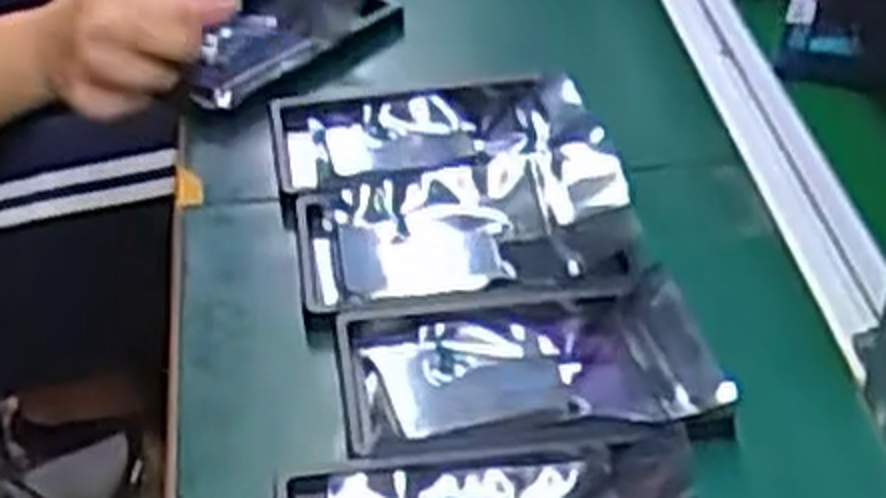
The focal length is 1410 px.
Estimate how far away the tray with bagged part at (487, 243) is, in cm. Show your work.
Endpoints: (298, 256), (631, 204)
Actual span: about 16.4 cm
Span in pixels = sqrt((631 - 298)^2 + (256 - 204)^2) = 337 px
Distance from the camera = focal length * actual span / span in pixels = 1410 * 16.4 / 337 = 68.6 cm
